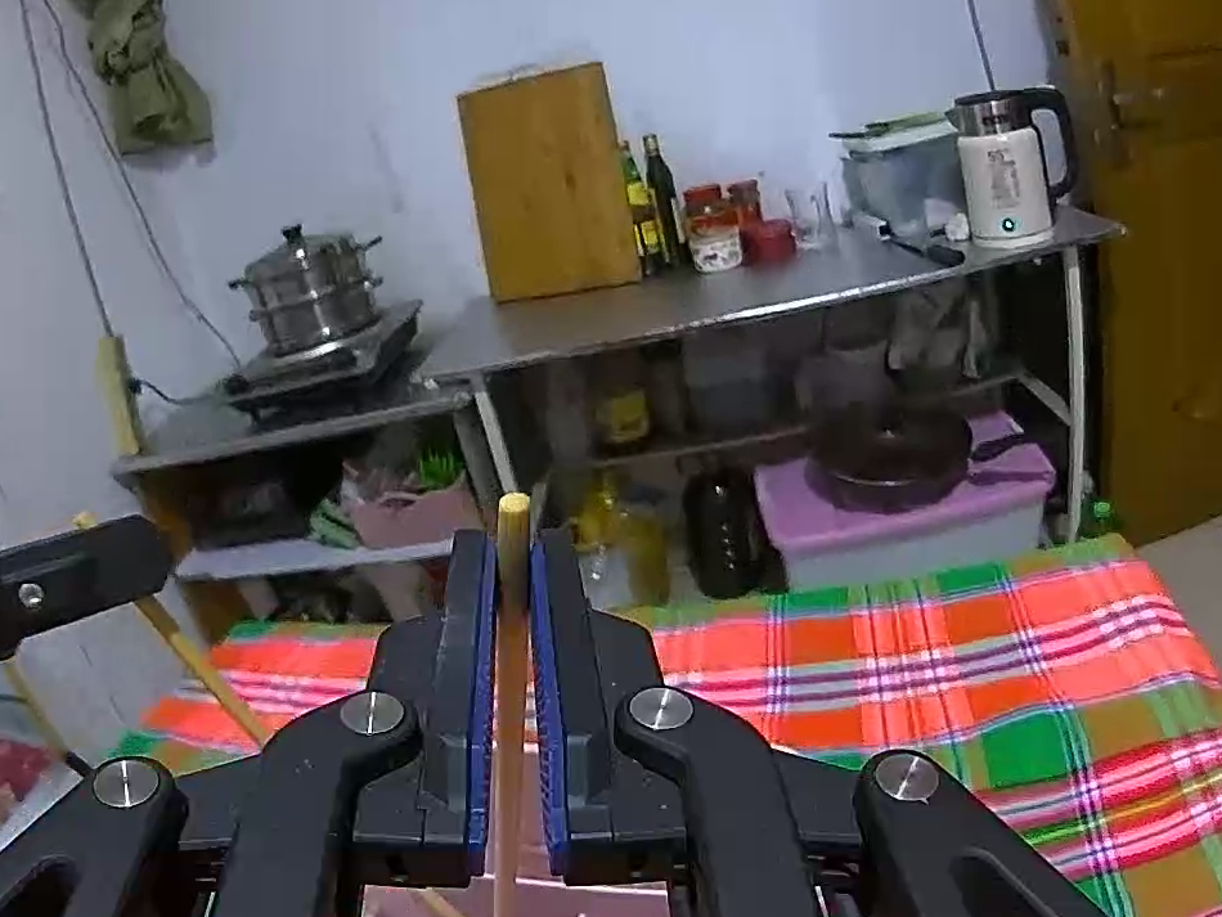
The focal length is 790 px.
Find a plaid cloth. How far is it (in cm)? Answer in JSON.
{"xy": [1056, 680], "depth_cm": 34.0}
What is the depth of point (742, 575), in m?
1.595
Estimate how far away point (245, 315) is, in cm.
179.6
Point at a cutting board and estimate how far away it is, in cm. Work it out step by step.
Pixel: (542, 134)
Edge pixels: (474, 196), (621, 170)
Size in the image = √((621 - 474)² + (196 - 170)²) = 149 px
Physical size ≈ 30.9 cm
Depth = focal length × physical size / size in the image = 790 × 30.9 / 149 = 163.8 cm
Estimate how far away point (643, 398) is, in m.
1.544
